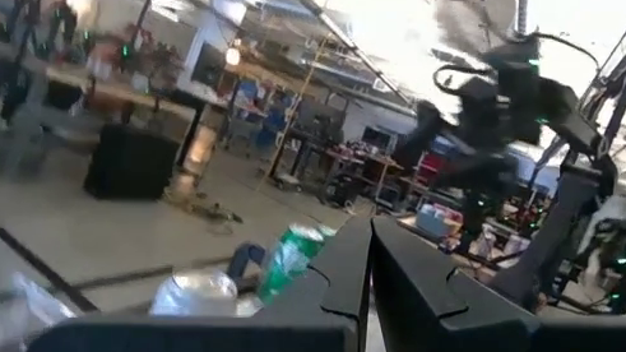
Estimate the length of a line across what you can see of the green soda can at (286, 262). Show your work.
Real span ≈ 12.8 cm
Edges: (260, 297), (312, 228)
Span in the image = √((312 − 260)² + (297 − 228)²) = 86 px
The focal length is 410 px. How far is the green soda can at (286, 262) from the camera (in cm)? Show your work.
Depth = focal length × real span ÷ span in the image = 410 × 12.8 ÷ 86 = 61.0 cm
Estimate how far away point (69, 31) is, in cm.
348.0
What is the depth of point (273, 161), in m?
4.92
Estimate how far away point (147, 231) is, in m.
3.02
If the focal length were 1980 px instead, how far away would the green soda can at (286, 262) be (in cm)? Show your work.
Depth = focal length × real span ÷ span in the image = 1980 × 12.8 ÷ 86 = 294.7 cm
